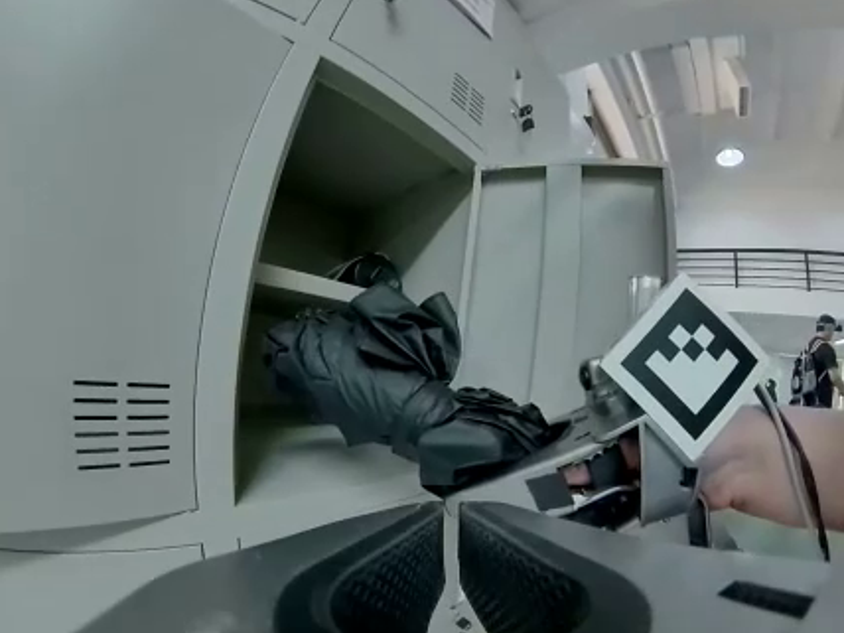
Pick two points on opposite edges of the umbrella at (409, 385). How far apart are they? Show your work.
Actual size: about 12.2 cm
Edges: (345, 440), (461, 341)
Size in the image = sqrt((461 - 345)^2 + (440 - 341)^2) = 153 px
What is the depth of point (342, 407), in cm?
21.0
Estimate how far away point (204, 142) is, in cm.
15.3
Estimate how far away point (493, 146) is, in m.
0.395
